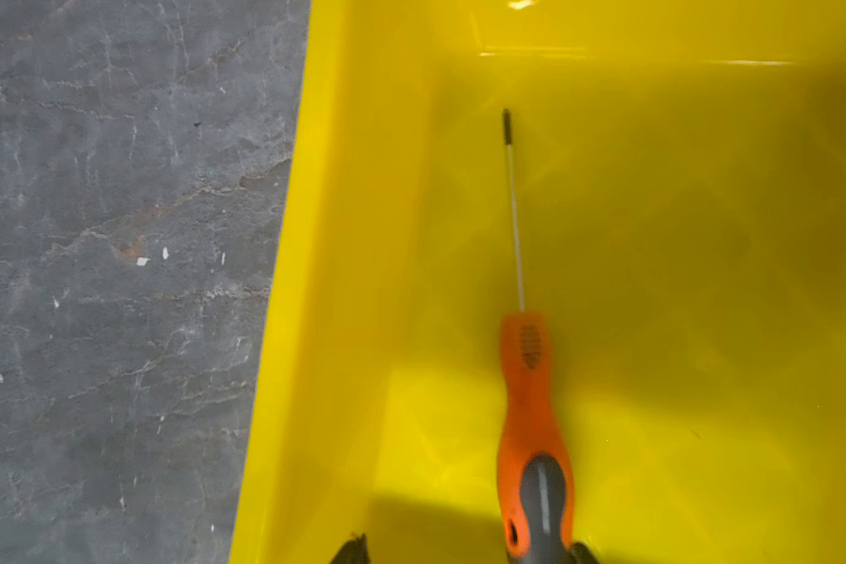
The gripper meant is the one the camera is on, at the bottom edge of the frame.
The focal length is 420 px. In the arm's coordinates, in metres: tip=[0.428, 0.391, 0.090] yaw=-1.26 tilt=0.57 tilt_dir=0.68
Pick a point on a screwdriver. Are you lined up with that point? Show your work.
Screwdriver: pixel (534, 455)
Where the gripper would land: (493, 492)
Error right in the picture ≈ 0.014 m
Error up in the picture ≈ 0.012 m
Picture right, in the arm's axes = (cos(yaw), sin(yaw)) = (cos(-1.26), sin(-1.26)) = (0.306, -0.952)
Picture up, in the arm's axes = (-sin(yaw), cos(yaw)) = (0.952, 0.306)
Move = error right × picture right + error up × picture up = 0.014 × (0.306, -0.952) + 0.012 × (0.952, 0.306) = (0.016, -0.010) m
New position = tip + move = (0.428, 0.391) + (0.016, -0.010) = (0.444, 0.381) m
Distance to move = √(0.016² + (-0.010)²) = 0.019 m
Lined up (within 0.02 m)? 0.019 < 0.02, so yes
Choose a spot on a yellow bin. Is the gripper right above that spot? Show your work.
Yellow bin: pixel (802, 128)
Where the gripper would land: (493, 492)
Error right in the picture ≈ 0.104 m
Error up in the picture ≈ 0.114 m
Picture right, in the arm's axes = (cos(yaw), sin(yaw)) = (cos(-1.26), sin(-1.26)) = (0.306, -0.952)
Picture up, in the arm's axes = (-sin(yaw), cos(yaw)) = (0.952, 0.306)
Move = error right × picture right + error up × picture up = 0.104 × (0.306, -0.952) + 0.114 × (0.952, 0.306) = (0.140, -0.064) m
New position = tip + move = (0.428, 0.391) + (0.140, -0.064) = (0.568, 0.327) m
Distance to move = √(0.140² + (-0.064)²) = 0.154 m
Lined up (within 0.02 m)? 0.154 ≥ 0.02, so no
